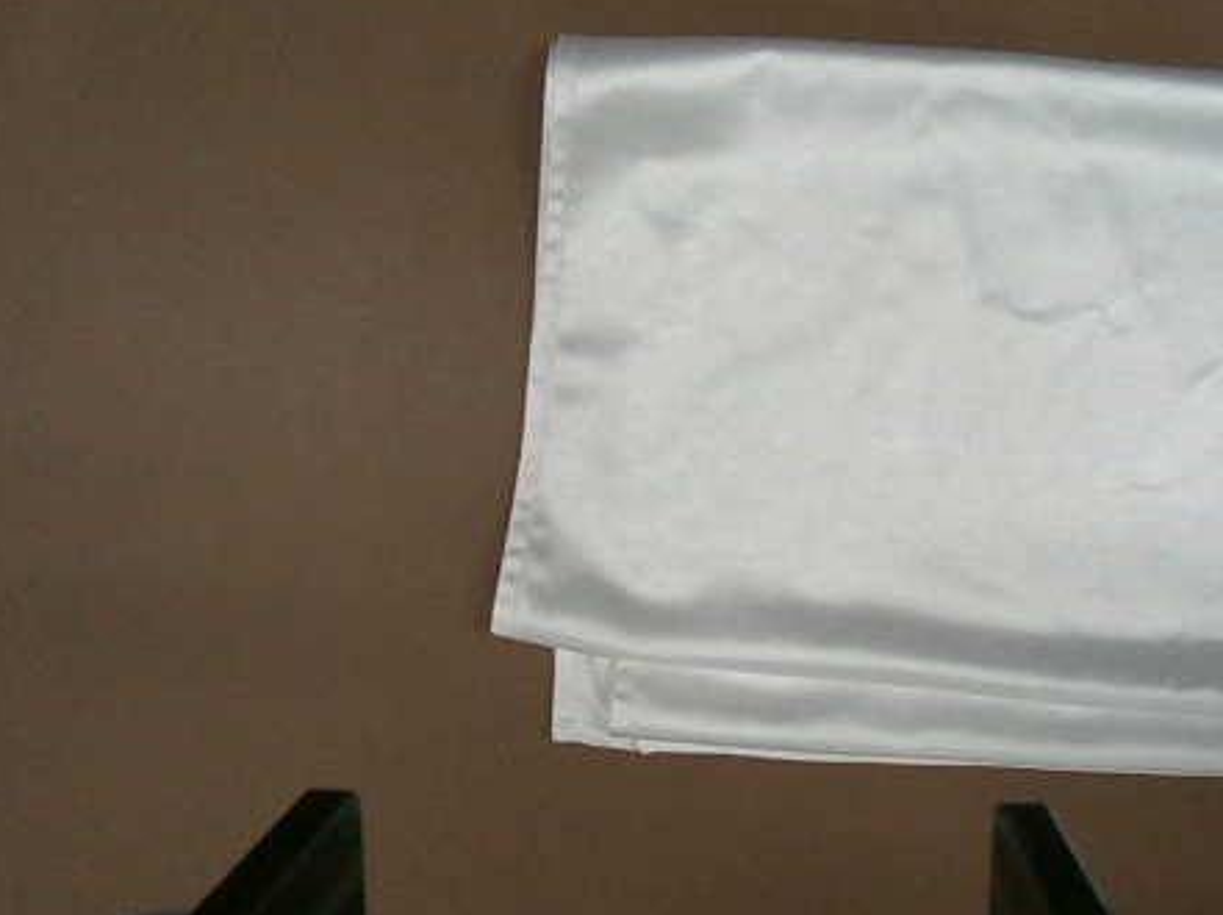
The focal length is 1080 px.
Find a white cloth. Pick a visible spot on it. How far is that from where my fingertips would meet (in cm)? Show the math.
Where the fingertips would meet: at (678, 850), depth ≈ 16.4 cm
White cloth: at (1005, 411), depth ≈ 54.8 cm
Ahead = object depth − fingertip depth = 54.8 − 16.4 = 38.4 cm
Right of the fingertips ≈ 14.2 cm
Down from the fingertips ≈ -7.9 cm
Total distance = √(ahead² + right² + down²) = √(38.4² + 14.2² + (-7.9)²) = 41.7 cm
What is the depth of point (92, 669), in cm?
55.0
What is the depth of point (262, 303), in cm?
55.3
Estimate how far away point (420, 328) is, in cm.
55.2
